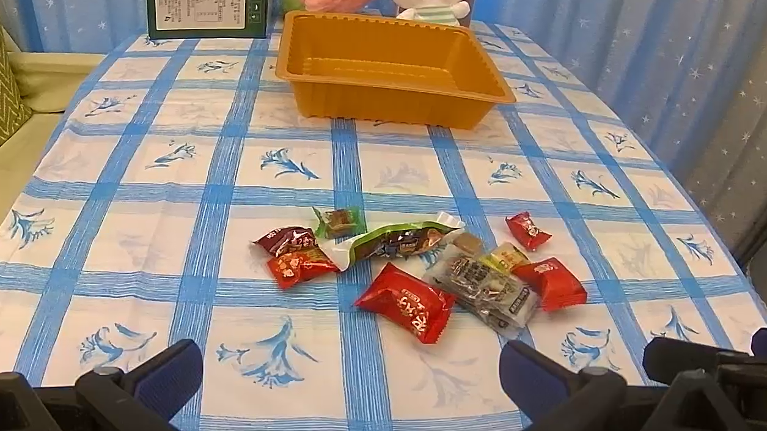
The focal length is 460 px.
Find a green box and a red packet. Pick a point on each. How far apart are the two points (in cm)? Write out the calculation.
Green box: pixel (208, 0), depth ≈ 63.8 cm
Red packet: pixel (405, 302), depth ≈ 30.8 cm
Difference across the image ≈ 49.8 cm
Depth difference = 63.8 - 30.8 = 33.0 cm
Distance = √(difference across the image² + depth difference²) = √(49.8² + 33.0²) = 59.7 cm
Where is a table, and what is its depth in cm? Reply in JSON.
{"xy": [132, 238], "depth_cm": 35.6}
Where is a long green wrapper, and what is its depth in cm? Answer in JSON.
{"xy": [395, 241], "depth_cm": 35.6}
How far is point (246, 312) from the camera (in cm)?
31.9
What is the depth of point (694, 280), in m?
0.39
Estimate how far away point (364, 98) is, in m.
0.49
